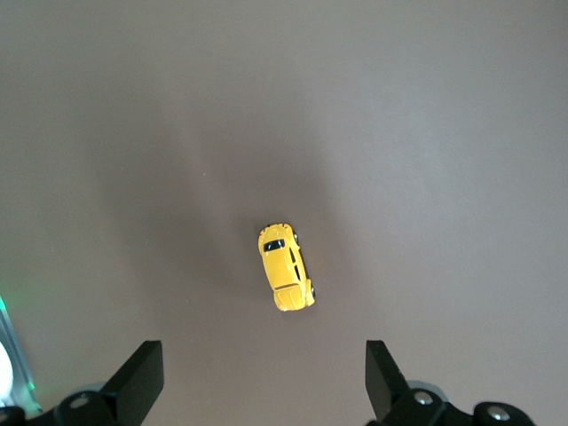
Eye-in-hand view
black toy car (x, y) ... can't see any black toy car
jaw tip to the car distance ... 0.224 m
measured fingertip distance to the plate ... plate not found
